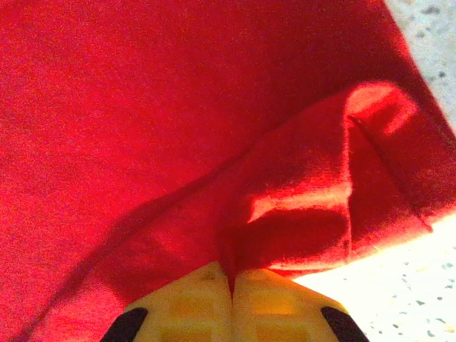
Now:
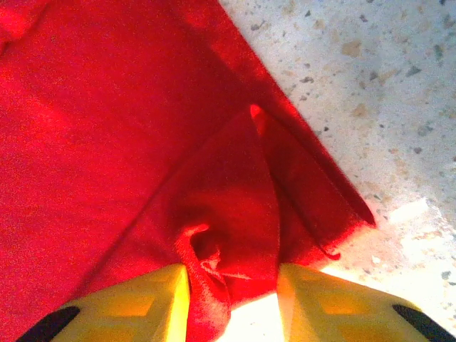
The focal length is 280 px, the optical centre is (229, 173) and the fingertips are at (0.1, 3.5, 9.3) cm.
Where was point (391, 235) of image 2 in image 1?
out of view
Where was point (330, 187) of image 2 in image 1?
[441, 145]
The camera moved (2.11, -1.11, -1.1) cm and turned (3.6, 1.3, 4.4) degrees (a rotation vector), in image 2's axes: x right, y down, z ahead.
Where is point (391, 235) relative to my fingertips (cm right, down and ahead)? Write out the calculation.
In image 1: out of view, so can't triangulate
Estimated depth ≈ 8.8 cm
Right of the camera = (x - centre x) · depth / focal length = (391 - 229) · 8.8 / 280 = 5.1 cm
Down from the camera = (y - centre y) · depth / focal length = (235 - 173) · 8.8 / 280 = 1.9 cm
From the fingertips = (right, down, depth) - fingertips = (5.1, 1.9, 8.8) - (0.1, 3.5, 9.3) = (5.0, -1.6, -0.5) cm
Would the fingertips close on that exact spot? no
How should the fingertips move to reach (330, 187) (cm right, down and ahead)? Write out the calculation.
In image 1: (441, 145)
Lens distortion: small
Without the rotation = (441, 145) rotated by (-3.6, -1.3, -4.4) degrees = (428, 147)
Shift in x = 428 - 330 = 98 px
Pixels from centre = 428 - 229 = 199 px
Depth = (focal length · move right - pixels from centre · move ahead) / shift = (280 · 2.11 - 199 · (-1.1)) / 98 = (590.8 - (-218.9)) / 98 = 809.7 / 98 = 8.3 cm
Right of the camera = (x - centre x) · depth / focal length = (330 - 229) · 8.3 / 280 = 3.0 cm
Down from the camera = (y - centre y) · depth / focal length = (187 - 173) · 8.3 / 280 = 0.4 cm
From the fingertips = (right, down, depth) - fingertips = (3.0, 0.4, 8.3) - (0.1, 3.5, 9.3) = (2.9, -3.1, -1.0) cm
Would the fingertips close on that exact spot? no
